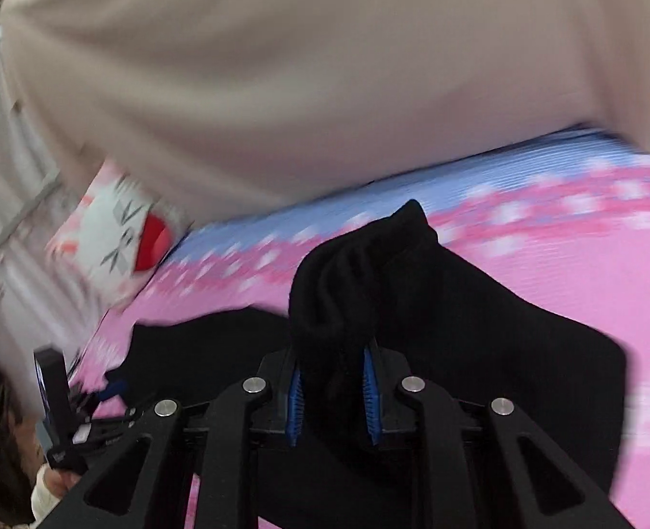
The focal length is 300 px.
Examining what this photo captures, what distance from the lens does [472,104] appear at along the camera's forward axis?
27.8 centimetres

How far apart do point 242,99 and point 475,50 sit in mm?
283

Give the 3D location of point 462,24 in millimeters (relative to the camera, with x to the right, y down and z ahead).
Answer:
(130, -231, 191)

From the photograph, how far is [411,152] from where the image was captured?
1.197 feet

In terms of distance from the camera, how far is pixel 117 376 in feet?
1.362

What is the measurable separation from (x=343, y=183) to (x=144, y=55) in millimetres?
381

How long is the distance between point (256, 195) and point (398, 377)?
481 millimetres

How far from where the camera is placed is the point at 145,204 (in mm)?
683

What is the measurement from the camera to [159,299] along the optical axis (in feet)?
1.826

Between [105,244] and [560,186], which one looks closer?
[560,186]

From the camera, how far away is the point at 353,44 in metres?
0.241

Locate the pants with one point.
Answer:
(350, 285)

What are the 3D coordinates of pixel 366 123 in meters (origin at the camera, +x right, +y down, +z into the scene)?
(0.050, -0.175, 0.336)

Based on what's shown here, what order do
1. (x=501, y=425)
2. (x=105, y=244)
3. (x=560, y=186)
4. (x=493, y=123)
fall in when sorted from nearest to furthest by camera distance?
(x=501, y=425)
(x=560, y=186)
(x=493, y=123)
(x=105, y=244)

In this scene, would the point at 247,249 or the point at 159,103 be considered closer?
the point at 159,103

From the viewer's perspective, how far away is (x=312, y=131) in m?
0.363

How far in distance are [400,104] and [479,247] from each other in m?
0.185

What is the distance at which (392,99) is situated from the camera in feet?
0.968
